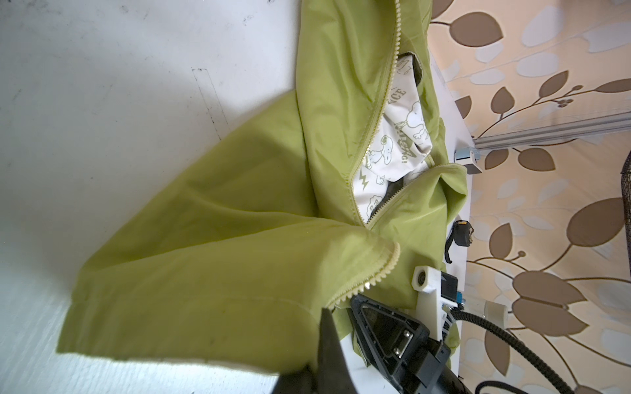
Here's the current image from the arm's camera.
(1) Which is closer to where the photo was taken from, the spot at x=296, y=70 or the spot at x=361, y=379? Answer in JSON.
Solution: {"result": "spot at x=296, y=70"}
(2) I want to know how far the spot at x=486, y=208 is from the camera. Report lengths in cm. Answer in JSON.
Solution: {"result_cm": 76.0}
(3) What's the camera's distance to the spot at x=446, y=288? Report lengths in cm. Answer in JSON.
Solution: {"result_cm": 29.2}
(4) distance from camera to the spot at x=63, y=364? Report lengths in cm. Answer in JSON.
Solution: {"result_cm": 12.8}
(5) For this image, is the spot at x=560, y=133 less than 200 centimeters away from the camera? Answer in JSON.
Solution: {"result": true}
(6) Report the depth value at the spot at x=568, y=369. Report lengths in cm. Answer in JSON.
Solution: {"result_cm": 53.8}
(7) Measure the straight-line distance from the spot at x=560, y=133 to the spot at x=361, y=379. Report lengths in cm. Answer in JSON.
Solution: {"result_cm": 87.9}
